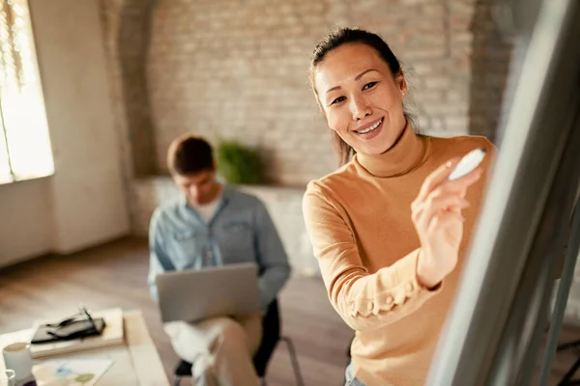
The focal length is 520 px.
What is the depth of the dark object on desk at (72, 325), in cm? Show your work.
Edge pixels: (31, 339), (105, 324)
True size ≈ 24.7 cm
Apparent size = sqrt((105 - 31)^2 + (339 - 324)^2) = 76 px
Distance = focal length * true size / apparent size = 520 * 24.7 / 76 = 169.0 cm
